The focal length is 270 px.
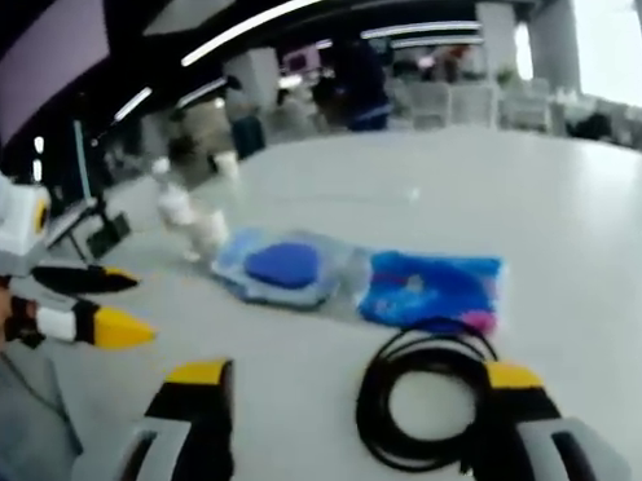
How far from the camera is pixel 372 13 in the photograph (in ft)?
12.154

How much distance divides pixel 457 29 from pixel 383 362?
583.2cm

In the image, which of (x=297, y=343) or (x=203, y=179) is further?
(x=203, y=179)

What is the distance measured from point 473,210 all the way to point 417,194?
110 mm

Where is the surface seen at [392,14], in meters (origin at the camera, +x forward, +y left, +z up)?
(3.679, -1.190, 4.207)

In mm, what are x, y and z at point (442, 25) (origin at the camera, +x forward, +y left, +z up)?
(3592, -2130, 4089)

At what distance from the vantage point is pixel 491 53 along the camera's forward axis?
3.503 metres

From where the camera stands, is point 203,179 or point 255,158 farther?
point 203,179

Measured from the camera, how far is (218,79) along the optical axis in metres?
4.244

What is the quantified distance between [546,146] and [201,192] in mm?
1096

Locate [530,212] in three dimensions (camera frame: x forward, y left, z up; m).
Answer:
(0.331, -0.318, 0.044)

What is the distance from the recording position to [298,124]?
2826 millimetres

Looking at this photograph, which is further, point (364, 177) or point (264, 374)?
point (364, 177)

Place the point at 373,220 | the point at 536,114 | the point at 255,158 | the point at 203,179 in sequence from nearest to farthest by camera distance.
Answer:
the point at 373,220
the point at 255,158
the point at 536,114
the point at 203,179

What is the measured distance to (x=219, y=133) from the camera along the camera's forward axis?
4.616 metres

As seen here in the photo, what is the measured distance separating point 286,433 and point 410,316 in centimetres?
15.0

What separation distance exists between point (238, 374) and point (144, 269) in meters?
0.370

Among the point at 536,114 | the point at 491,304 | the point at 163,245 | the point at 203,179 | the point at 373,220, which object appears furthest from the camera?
the point at 203,179

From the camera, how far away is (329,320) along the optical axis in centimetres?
26.6

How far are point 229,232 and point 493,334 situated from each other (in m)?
0.455

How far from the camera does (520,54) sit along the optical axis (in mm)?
3179

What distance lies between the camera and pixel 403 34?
12.661 feet

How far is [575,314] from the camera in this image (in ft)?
0.565
